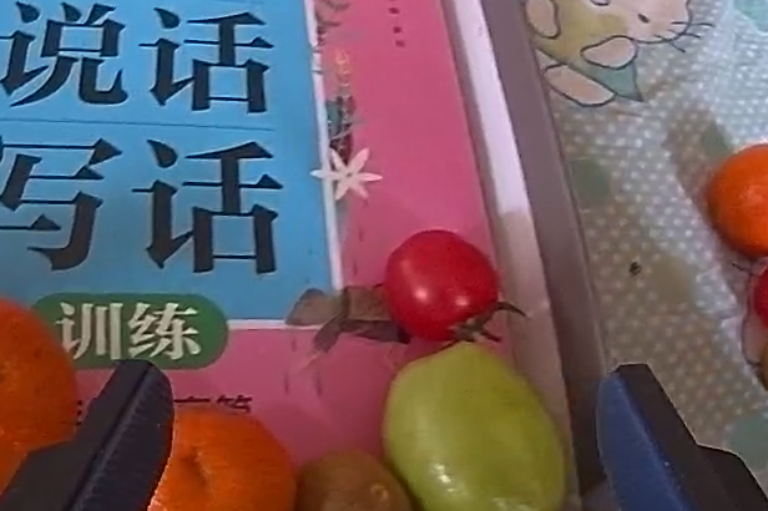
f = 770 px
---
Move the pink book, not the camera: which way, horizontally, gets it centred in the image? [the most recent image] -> right
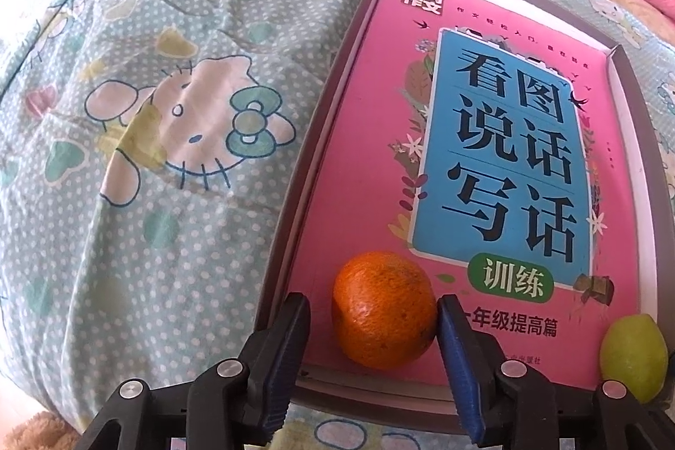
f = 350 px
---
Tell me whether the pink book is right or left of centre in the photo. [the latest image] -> right
